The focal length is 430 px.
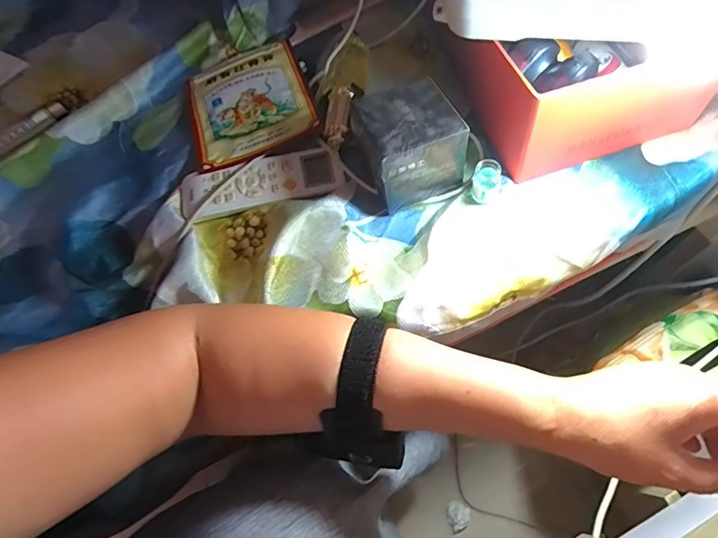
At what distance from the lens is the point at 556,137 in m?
0.302

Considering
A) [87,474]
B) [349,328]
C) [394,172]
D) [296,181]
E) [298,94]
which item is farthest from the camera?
[298,94]

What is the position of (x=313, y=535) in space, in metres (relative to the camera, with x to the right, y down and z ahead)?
(-0.026, 0.161, 0.264)

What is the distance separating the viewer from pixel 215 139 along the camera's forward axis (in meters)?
0.403

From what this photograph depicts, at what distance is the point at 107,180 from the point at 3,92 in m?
0.168

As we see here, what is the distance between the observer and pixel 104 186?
392 millimetres

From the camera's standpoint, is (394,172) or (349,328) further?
(394,172)

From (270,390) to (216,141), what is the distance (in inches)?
9.73

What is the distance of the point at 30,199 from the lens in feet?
1.291

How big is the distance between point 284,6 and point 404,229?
0.892 ft

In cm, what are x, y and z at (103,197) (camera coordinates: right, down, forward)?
(-21.4, -6.0, 38.8)

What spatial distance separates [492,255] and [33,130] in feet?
1.403

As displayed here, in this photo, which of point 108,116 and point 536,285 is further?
point 108,116

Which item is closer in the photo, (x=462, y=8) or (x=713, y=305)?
(x=462, y=8)

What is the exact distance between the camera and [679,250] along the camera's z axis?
544 millimetres

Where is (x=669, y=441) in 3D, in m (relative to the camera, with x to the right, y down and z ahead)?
(0.167, 0.093, 0.214)

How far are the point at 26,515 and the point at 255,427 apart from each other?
0.359 ft

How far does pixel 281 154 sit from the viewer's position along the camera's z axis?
0.375 m

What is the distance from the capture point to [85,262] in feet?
1.135

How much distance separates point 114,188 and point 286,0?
243mm

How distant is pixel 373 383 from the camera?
250 millimetres

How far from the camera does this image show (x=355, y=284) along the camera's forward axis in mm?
321

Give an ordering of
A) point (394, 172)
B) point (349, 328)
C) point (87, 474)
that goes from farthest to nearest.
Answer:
point (394, 172)
point (349, 328)
point (87, 474)
